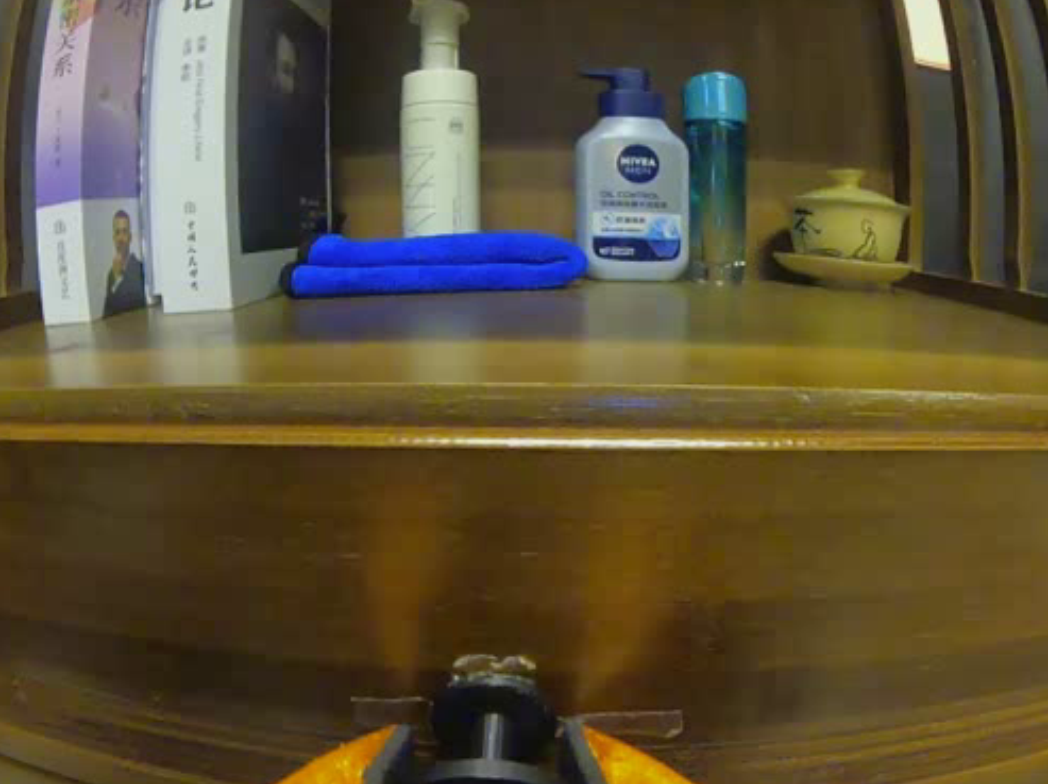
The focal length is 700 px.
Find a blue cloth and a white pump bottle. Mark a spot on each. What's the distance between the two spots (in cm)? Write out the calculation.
Blue cloth: pixel (481, 260), depth ≈ 30.6 cm
White pump bottle: pixel (434, 90), depth ≈ 32.1 cm
Gap in the image plane ≈ 12.4 cm
Depth gap = 32.1 - 30.6 = 1.5 cm
Straight-line distance = √(gap in the image plane² + depth gap²) = √(12.4² + 1.5²) = 12.5 cm
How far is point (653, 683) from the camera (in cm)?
14.0
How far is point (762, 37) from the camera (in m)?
0.378
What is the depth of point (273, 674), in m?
0.147
